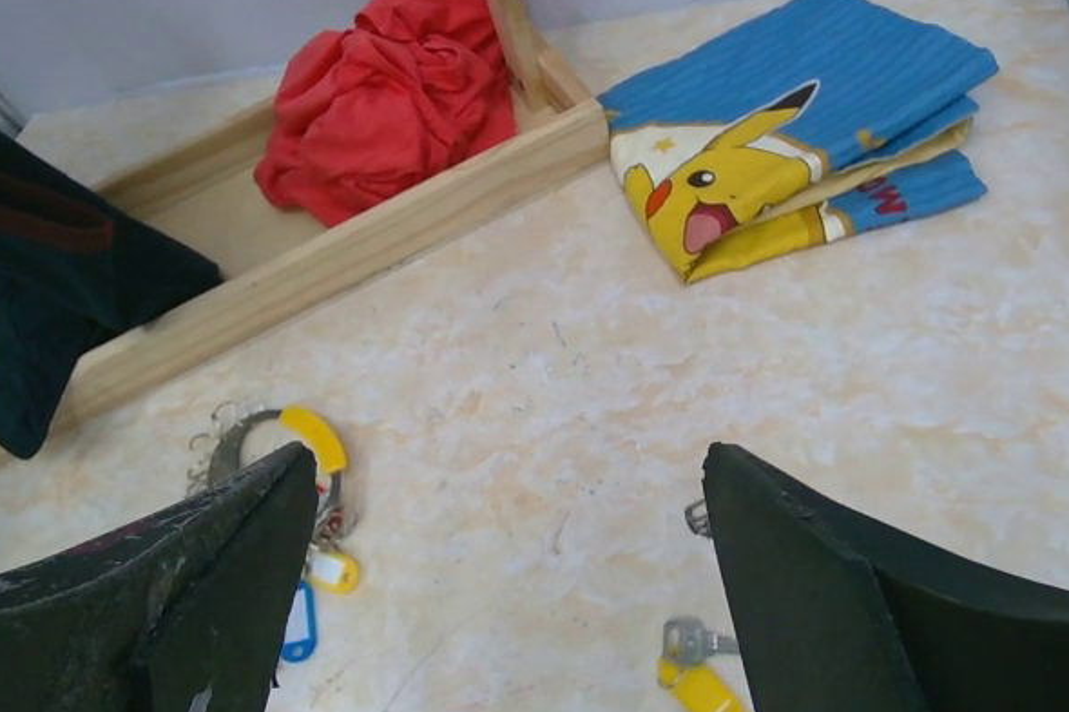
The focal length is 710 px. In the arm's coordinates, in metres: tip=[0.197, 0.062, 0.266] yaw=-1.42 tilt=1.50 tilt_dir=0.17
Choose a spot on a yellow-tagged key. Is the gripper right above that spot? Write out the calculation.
Yellow-tagged key: at (711, 703)
Where the gripper would land: (654, 693)
Gap right in the picture ≈ 0.027 m
Gap up in the picture ≈ -0.007 m
Picture right, in the arm's axes = (cos(yaw), sin(yaw)) = (cos(-1.42), sin(-1.42)) = (0.150, -0.989)
Picture up, in the arm's axes = (-sin(yaw), cos(yaw)) = (0.989, 0.150)
Move = gap right × picture right + gap up × picture up = 0.027 × (0.150, -0.989) + (-0.007) × (0.989, 0.150) = (-0.003, -0.028) m
Goal = tip + move = (0.197, 0.062) + (-0.003, -0.028) = (0.194, 0.034) m
Length of the move = √((-0.003)² + (-0.028)²) = 0.028 m
Lined up (within 0.02 m)? 0.028 ≥ 0.02, so no
